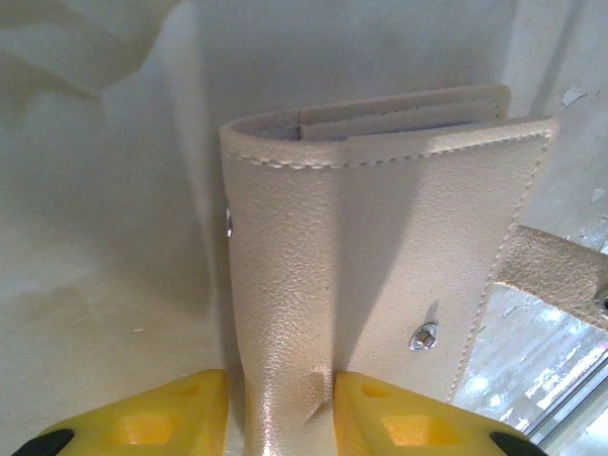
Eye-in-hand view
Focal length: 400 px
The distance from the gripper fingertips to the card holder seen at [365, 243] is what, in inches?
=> 1.7 inches
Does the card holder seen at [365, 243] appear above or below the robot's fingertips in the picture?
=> above
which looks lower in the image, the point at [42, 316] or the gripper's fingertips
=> the gripper's fingertips
